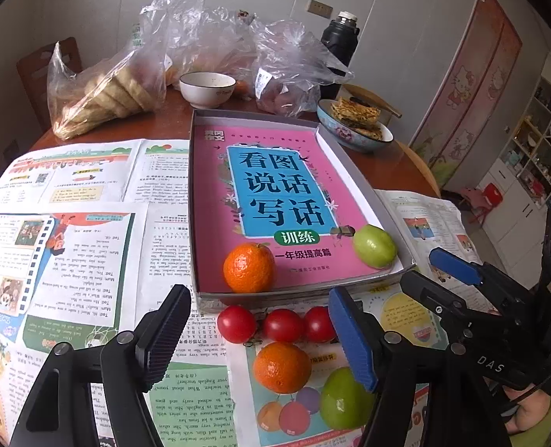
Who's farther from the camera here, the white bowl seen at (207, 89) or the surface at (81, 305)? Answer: the white bowl seen at (207, 89)
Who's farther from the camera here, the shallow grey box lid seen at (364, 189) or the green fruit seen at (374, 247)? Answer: the shallow grey box lid
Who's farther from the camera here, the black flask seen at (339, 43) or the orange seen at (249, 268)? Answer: the black flask
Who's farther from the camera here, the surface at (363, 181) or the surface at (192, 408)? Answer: the surface at (363, 181)
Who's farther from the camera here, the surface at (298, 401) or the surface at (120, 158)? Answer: the surface at (120, 158)
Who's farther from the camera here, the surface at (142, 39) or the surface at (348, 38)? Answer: the surface at (348, 38)
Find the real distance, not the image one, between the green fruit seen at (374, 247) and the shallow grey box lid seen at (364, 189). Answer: ~11.2 centimetres
